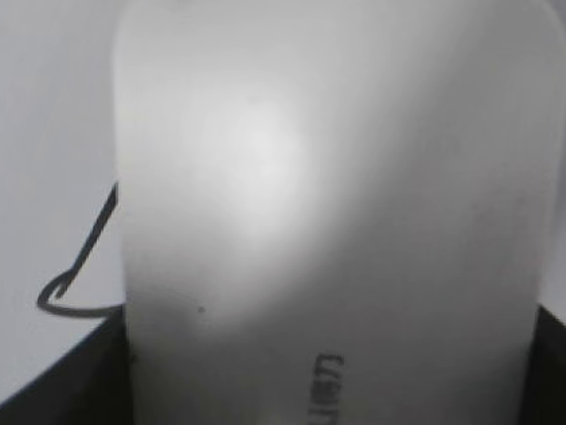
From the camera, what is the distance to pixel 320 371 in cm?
10.0

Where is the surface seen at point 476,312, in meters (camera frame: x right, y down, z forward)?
(0.028, 0.015, 0.096)

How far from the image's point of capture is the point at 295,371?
10.0 cm

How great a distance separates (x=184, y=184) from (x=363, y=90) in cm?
2.9

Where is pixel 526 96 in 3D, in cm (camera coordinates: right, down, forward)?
(3.4, -1.6, 9.1)

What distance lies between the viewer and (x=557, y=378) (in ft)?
0.291

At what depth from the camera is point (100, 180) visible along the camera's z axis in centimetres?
18.1

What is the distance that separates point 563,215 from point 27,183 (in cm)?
14.2

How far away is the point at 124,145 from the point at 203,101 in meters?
0.013

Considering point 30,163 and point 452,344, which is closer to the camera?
point 452,344

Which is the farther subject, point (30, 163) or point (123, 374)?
point (30, 163)

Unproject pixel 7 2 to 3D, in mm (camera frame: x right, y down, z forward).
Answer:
(-75, -58, 186)

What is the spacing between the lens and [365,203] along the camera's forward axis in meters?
0.094

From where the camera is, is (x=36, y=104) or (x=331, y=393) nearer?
(x=331, y=393)

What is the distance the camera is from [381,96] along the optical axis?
0.091 m

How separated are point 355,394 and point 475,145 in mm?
41

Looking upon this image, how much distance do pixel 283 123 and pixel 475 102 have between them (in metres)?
0.027

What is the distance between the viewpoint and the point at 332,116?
92 millimetres

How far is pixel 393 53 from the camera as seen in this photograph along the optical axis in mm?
90

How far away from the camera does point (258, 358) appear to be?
3.90 inches
